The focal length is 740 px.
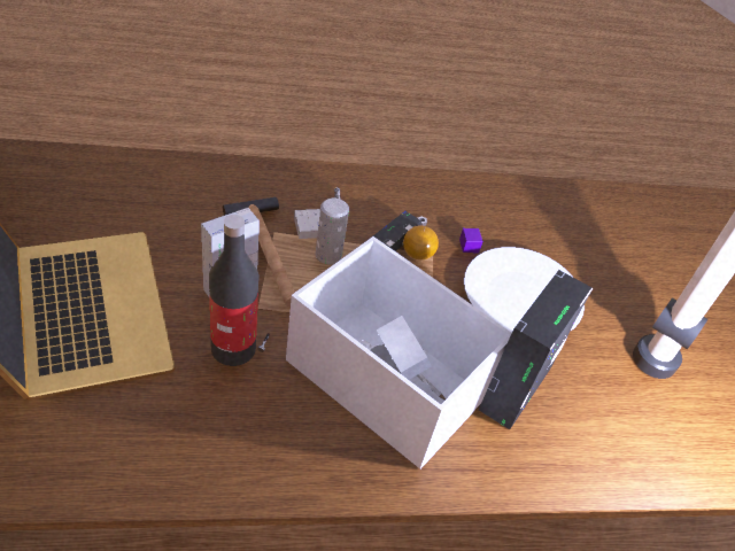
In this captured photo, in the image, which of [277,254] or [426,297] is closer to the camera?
[426,297]

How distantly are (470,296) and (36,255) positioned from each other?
31.59 inches

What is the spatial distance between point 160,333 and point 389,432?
1.413ft

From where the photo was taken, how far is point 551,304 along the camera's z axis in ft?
3.808

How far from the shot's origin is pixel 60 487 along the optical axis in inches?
43.18

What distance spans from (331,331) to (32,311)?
0.529 metres

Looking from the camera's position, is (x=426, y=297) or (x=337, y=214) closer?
(x=426, y=297)

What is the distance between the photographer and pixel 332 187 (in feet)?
5.356

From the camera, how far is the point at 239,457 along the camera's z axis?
1.164m

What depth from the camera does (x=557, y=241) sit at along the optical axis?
5.287 ft

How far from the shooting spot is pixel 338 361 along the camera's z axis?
46.59 inches

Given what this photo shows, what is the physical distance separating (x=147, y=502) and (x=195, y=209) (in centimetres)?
63.4

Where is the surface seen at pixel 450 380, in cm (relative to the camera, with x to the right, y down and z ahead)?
(14.7, 18.6, 131.0)

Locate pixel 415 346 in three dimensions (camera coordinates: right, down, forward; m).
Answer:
(0.076, 0.112, 1.174)

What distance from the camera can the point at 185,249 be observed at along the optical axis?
1.449 m

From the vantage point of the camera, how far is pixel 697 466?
125.9 centimetres
